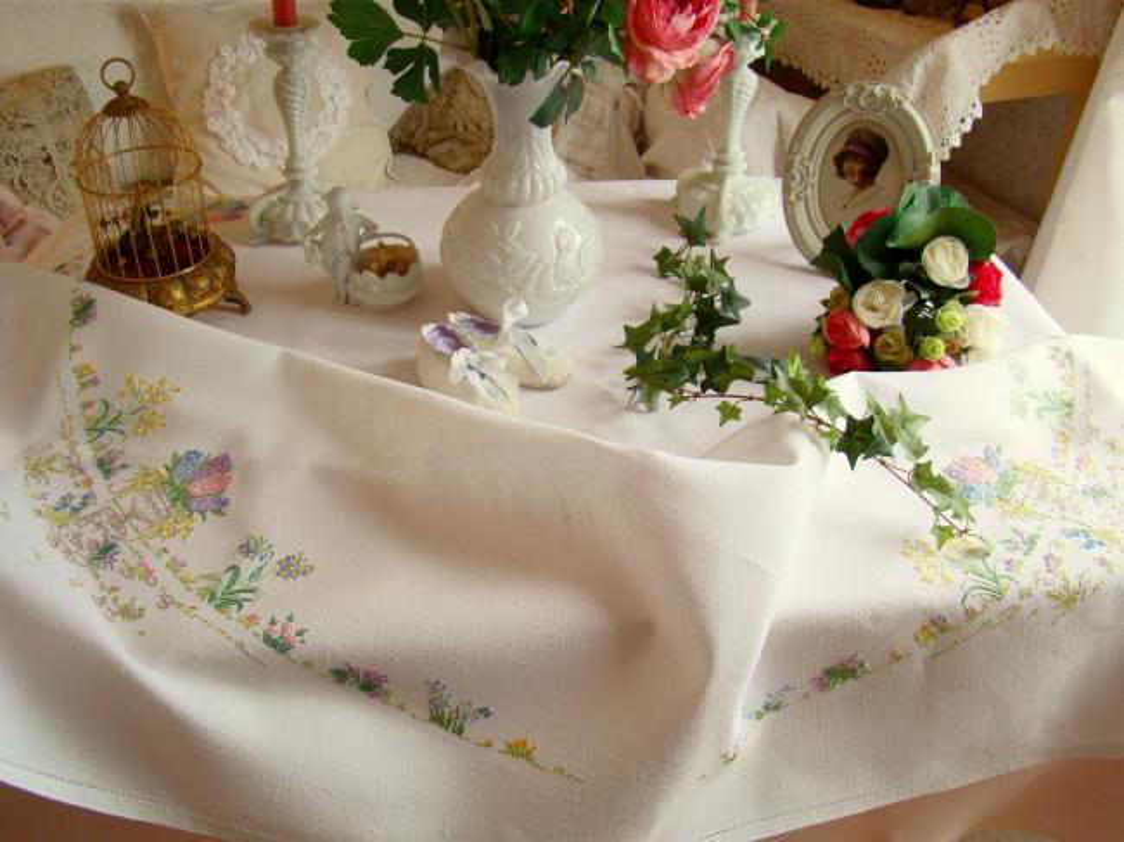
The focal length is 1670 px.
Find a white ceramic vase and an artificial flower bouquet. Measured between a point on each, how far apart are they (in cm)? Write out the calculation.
White ceramic vase: at (521, 215), depth ≈ 147.0 cm
Artificial flower bouquet: at (912, 287), depth ≈ 144.2 cm
Difference across the image ≈ 34.5 cm
Depth difference = 147.0 - 144.2 = 2.8 cm
Distance = √(difference across the image² + depth difference²) = √(34.5² + 2.8²) = 34.6 cm
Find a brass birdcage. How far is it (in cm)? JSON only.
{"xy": [149, 208], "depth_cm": 151.8}
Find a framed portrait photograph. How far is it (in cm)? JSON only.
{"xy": [853, 159], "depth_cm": 160.2}
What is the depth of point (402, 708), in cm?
121.7
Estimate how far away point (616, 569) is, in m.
1.227
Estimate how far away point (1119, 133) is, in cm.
214.3
